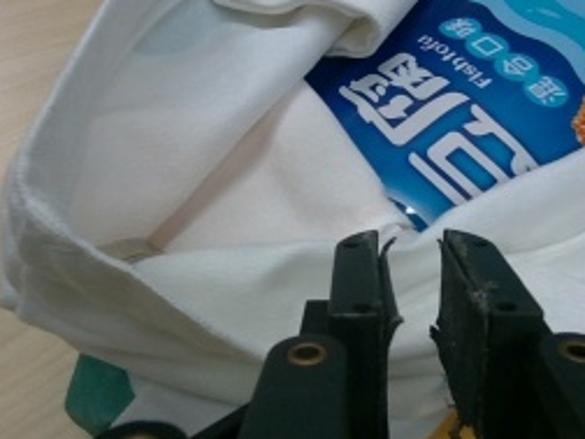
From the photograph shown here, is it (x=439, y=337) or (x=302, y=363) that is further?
(x=439, y=337)

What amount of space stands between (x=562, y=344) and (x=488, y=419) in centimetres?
1.7

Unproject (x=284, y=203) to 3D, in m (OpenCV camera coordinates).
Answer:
(-0.002, -0.005, 0.169)

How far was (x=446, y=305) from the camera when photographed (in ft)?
0.300

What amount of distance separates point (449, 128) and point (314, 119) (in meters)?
0.050

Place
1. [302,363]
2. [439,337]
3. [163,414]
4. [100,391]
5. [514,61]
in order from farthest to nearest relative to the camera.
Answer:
[514,61]
[100,391]
[163,414]
[439,337]
[302,363]

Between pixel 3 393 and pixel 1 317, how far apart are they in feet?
0.107

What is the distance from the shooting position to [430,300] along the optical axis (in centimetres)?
11.6

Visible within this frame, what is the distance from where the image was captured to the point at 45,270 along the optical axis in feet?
0.358

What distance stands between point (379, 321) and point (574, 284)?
2.54 inches

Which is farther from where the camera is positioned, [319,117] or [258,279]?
[319,117]

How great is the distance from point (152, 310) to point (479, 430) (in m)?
0.067

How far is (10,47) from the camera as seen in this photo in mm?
318

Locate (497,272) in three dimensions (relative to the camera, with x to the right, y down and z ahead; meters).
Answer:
(0.035, 0.009, 0.082)

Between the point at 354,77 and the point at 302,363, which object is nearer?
the point at 302,363

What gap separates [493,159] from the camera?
17.3cm

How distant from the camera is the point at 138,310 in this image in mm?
110

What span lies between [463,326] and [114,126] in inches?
4.72

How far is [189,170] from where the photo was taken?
0.161m

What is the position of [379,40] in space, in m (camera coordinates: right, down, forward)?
(0.034, -0.069, 0.193)

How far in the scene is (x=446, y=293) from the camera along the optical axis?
0.092 metres

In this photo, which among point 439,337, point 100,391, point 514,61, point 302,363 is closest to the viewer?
point 302,363

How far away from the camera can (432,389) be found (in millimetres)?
110
